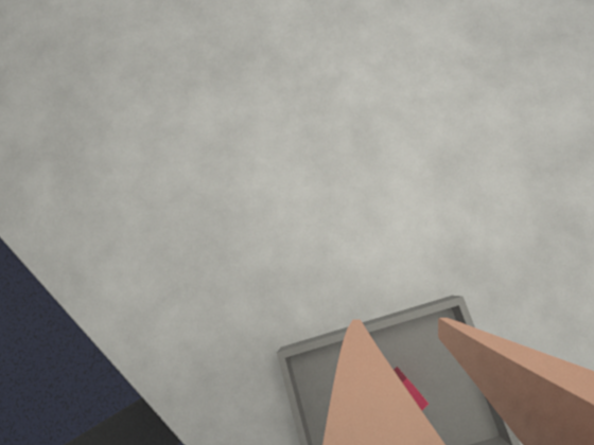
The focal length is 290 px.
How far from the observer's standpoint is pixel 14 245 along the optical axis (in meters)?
0.35

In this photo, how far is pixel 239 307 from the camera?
0.31 m

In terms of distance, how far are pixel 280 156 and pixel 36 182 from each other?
291 millimetres

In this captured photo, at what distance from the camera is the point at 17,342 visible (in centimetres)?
118.8

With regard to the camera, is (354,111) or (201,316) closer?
(201,316)

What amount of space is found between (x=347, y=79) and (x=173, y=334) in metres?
0.34

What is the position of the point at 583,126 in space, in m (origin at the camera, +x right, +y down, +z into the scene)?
(0.314, -0.105, 0.306)

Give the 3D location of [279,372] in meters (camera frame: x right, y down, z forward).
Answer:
(-0.017, 0.150, 0.291)

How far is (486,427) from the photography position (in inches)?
10.12

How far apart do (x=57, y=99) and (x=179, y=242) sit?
24.9 centimetres

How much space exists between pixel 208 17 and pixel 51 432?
1.48 metres

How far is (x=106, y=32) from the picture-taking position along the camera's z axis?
400mm

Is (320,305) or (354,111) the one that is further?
(354,111)

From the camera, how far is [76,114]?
0.38 meters

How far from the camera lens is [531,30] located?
336 millimetres

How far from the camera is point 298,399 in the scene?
0.27 m

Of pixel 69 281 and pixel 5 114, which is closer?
pixel 69 281

